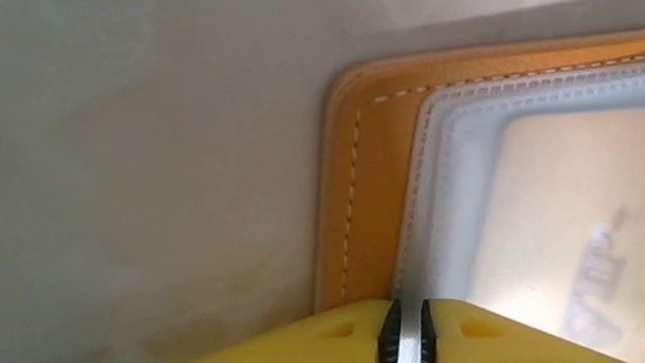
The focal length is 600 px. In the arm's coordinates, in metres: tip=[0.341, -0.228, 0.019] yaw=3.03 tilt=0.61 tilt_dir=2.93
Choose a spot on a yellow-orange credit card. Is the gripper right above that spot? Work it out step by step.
Yellow-orange credit card: at (610, 209)
Where the gripper would land: (405, 324)
Offset right in the image ~ 0.042 m
Offset up in the image ~ 0.007 m
Image right, in the arm's axes = (cos(yaw), sin(yaw)) = (cos(3.03), sin(3.03)) = (-0.994, 0.111)
Image up, in the arm's axes = (-sin(yaw), cos(yaw)) = (-0.111, -0.994)
Move = offset right * image right + offset up * image up = 0.042 * (-0.994, 0.111) + 0.007 * (-0.111, -0.994) = (-0.043, -0.002) m
Goal = tip + move = (0.341, -0.228) + (-0.043, -0.002) = (0.298, -0.230) m
Distance to move = sqrt((-0.043)**2 + (-0.002)**2) = 0.043 m
Lined up (within 0.02 m)? 0.043 >= 0.02, so no
